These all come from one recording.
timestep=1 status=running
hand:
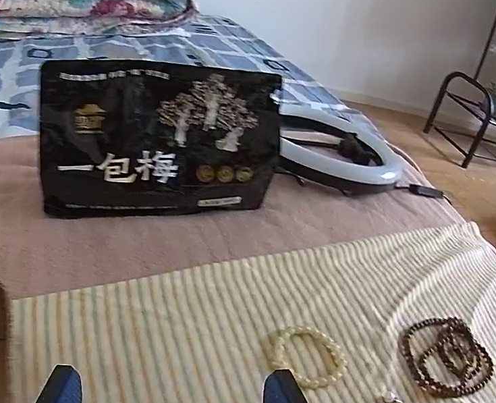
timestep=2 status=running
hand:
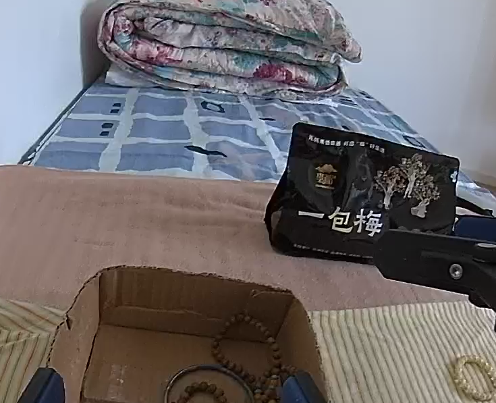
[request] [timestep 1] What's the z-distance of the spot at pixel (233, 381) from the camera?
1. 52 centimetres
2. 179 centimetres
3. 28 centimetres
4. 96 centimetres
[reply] 3.
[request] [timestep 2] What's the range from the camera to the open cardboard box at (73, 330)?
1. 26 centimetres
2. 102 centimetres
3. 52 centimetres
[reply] 1.
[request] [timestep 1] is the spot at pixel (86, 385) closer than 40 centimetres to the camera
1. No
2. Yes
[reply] 2.
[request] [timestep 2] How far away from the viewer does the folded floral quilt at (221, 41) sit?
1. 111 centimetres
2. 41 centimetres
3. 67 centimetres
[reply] 1.
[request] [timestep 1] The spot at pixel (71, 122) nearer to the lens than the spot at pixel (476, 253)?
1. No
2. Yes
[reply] 2.
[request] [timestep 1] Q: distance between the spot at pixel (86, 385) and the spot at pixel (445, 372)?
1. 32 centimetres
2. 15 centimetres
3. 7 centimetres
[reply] 1.
